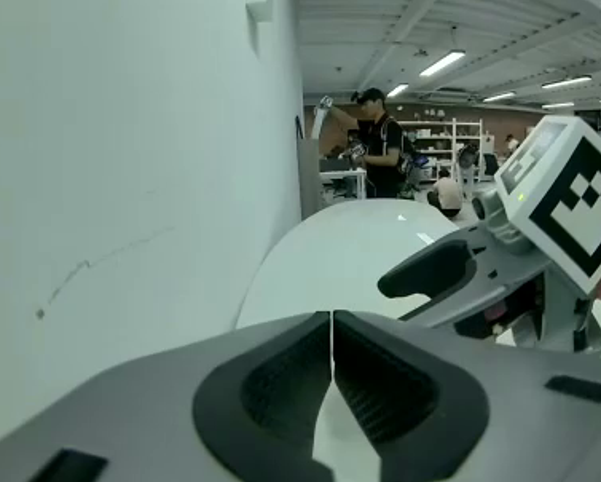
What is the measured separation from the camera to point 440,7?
61.63 inches

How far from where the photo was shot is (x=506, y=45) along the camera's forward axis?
2016 mm

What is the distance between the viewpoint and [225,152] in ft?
1.171

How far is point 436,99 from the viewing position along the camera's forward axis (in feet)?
11.324

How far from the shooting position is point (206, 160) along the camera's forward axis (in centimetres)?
29.6

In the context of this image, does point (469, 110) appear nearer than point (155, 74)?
No

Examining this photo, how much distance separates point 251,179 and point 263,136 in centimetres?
16.5

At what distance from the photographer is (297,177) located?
1.409 meters

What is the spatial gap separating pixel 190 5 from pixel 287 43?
1077 millimetres

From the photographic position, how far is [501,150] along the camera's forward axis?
139.67 inches

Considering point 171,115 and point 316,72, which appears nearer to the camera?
point 171,115

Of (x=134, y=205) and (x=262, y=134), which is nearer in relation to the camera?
(x=134, y=205)

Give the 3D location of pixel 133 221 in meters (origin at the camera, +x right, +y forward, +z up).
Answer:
(-0.136, 0.179, 0.012)

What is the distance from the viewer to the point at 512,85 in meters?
2.864

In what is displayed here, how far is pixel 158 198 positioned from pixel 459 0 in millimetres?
3178

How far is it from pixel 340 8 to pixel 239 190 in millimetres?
2801

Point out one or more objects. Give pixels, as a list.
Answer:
- person [375,136]

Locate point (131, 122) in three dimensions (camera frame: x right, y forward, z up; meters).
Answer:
(-0.134, 0.156, 0.086)
